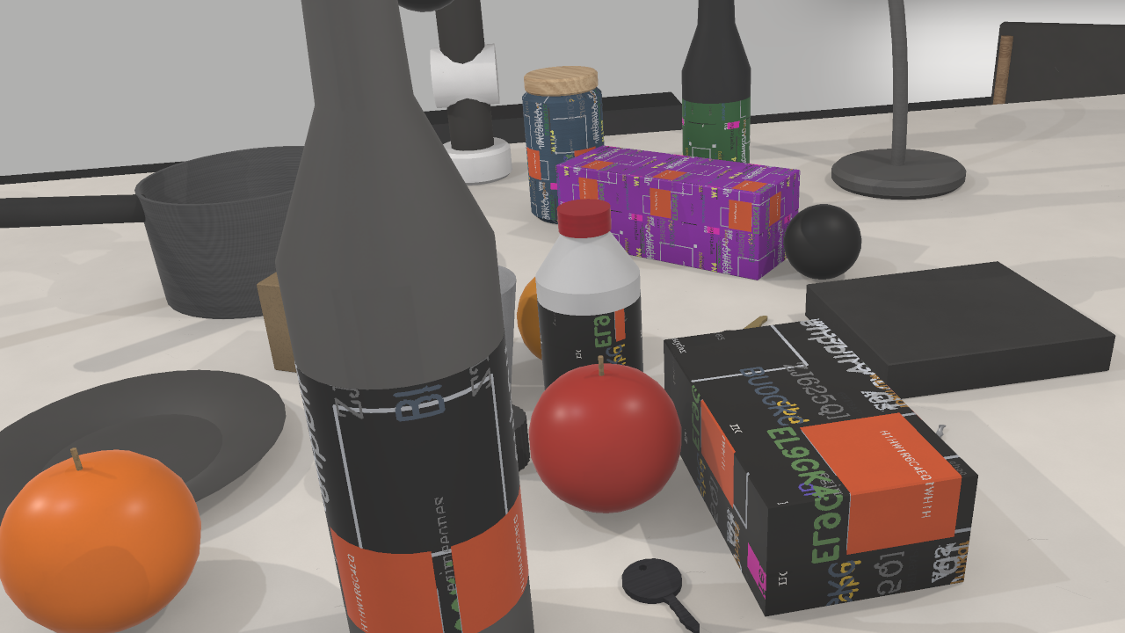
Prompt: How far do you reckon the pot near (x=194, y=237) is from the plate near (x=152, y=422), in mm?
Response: That's roughly 178 mm.

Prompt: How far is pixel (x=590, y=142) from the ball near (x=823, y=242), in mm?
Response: Best guess: 258 mm.

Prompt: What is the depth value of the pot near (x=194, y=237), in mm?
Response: Somewhere near 727 mm.

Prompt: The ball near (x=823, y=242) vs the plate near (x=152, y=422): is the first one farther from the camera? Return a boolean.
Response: true

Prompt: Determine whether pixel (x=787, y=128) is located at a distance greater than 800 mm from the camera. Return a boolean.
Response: true

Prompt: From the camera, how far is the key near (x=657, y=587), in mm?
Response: Around 435 mm.

